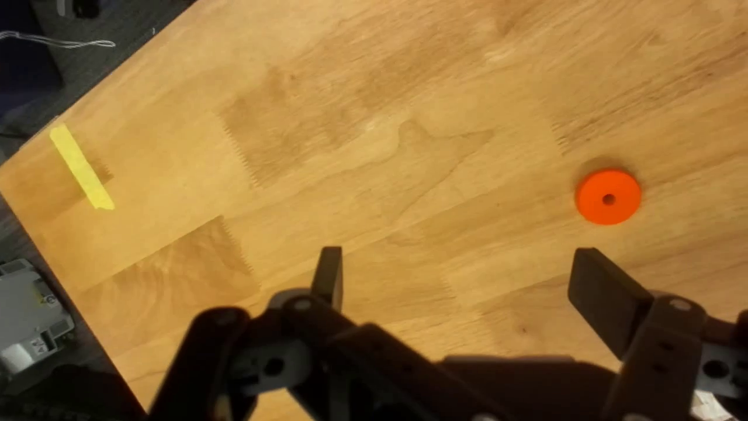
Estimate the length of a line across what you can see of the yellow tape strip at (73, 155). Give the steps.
Physical size ≈ 8.7 cm
Edge pixels: (55, 127), (106, 209)
Apparent size = √((106 - 55)² + (209 - 127)²) = 97 px
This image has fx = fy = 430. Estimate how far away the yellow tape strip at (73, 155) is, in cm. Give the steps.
Depth = focal length · physical size / apparent size = 430 · 8.7 / 97 = 38.6 cm
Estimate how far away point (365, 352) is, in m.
0.09
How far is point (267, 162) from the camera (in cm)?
34.5
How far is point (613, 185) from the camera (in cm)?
26.7
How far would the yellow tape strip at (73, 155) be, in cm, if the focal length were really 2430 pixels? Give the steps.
Depth = focal length · physical size / apparent size = 2430 · 8.7 / 97 = 217.9 cm
